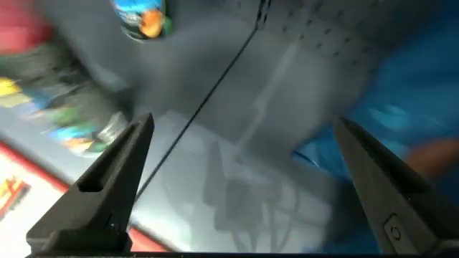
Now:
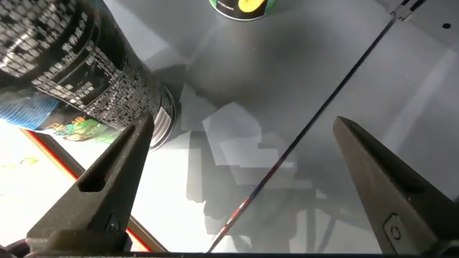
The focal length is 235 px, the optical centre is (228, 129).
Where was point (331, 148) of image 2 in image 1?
[225, 121]
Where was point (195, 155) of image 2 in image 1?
hidden
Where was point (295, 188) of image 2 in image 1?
[200, 151]
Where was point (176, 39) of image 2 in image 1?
[106, 65]
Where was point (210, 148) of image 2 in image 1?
hidden
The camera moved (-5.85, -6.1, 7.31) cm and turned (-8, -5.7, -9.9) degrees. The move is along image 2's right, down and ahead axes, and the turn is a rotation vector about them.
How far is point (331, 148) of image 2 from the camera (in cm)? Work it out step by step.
In image 1: (225, 121)
Lens distortion: small
With the camera's turn undone = (225, 121) rotated by (8, 5.7, 9.9) degrees = (253, 89)
Parallax in x = 253 - 331 = -78 px
Pixels from centre = 253 - 228 = 25 px
Depth = (focal length * move right - pixels from centre * move ahead) / parallax = (235 * (-5.85) - 25 * 7.31) / (-78) = (-1374.75 - 182.75) / (-78) = -1557.5 / (-78) = 20.0 cm
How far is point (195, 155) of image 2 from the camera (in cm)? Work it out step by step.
In image 1: hidden, so can't triangulate
Estimated depth ~ 19.0 cm
